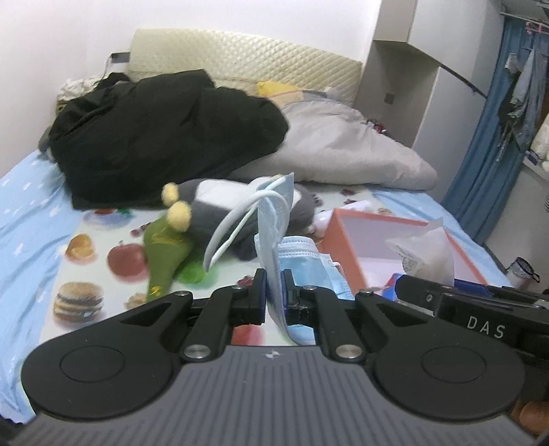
Comparing the fruit-print mat seen at <86, 268> with point <354, 391>, the nearer to the camera is point <354, 391>.
Comparing point <306, 177> with point <152, 21>, the nearer to the camera is point <306, 177>.
Comparing point <58, 208> with point <256, 317>, the nearer to the camera is point <256, 317>.
Comparing point <258, 29> with point <213, 101>, the nearer to the camera is point <213, 101>.
Taking depth into account, point <354, 391> and the fruit-print mat seen at <86, 268> are 49.7 cm apart.
The real-world distance between point <256, 317> and point <152, 21> is approximately 222.6 cm.
Between point <58, 208> and point <213, 101>, the distance is 49.6 cm.
The estimated distance from point <306, 177> to point <258, 29> is 157.7 cm.
